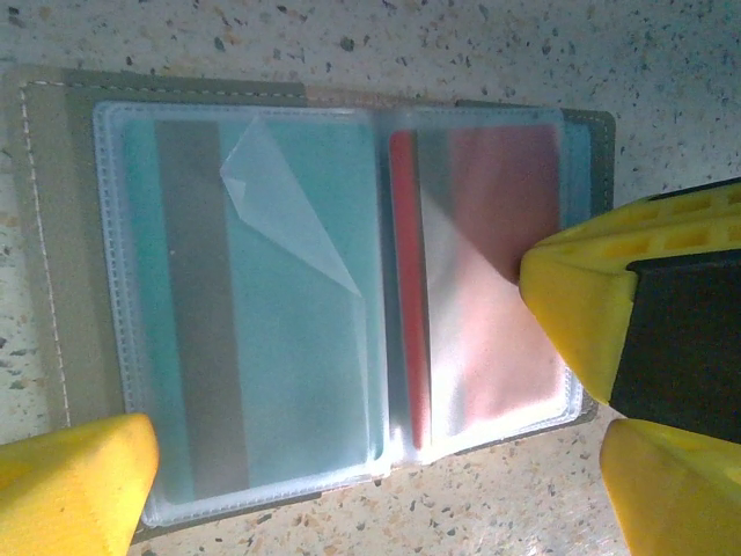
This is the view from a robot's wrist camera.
the card @ 498,220 lateral position vs fingertips: 33mm to the right
the open holder @ 70,232 lateral position vs fingertips: 65mm to the left
the open holder @ 70,232 forward separation from the fingertips along the tool axis: 19mm
the card @ 498,220 forward separation from the fingertips along the tool axis: 50mm
Wrist image vertical direction from the gripper axis for the card @ 498,220: up
